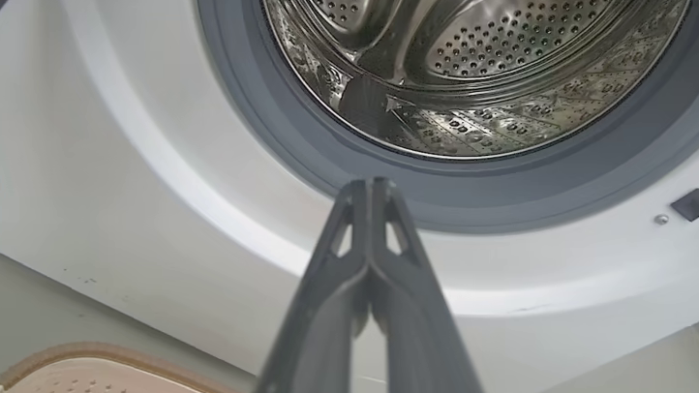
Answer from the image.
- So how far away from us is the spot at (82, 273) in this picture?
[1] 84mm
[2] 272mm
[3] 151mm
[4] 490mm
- 4
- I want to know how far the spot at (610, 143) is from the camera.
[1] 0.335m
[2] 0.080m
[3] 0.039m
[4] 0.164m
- 1
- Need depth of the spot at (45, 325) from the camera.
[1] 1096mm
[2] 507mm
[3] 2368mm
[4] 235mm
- 2
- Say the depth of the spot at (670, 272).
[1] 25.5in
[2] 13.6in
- 2
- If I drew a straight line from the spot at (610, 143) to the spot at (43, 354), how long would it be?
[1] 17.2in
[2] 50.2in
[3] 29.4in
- 1
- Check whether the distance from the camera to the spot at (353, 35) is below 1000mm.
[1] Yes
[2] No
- 1
